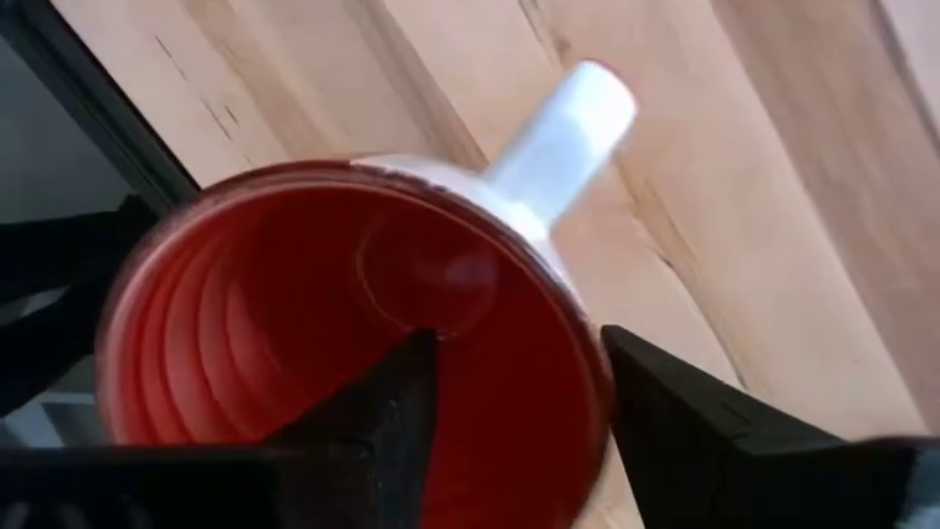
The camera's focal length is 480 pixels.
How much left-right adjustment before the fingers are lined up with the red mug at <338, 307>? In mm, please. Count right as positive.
-52
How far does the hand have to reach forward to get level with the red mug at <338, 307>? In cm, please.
3.4
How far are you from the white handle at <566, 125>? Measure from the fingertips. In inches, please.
2.0
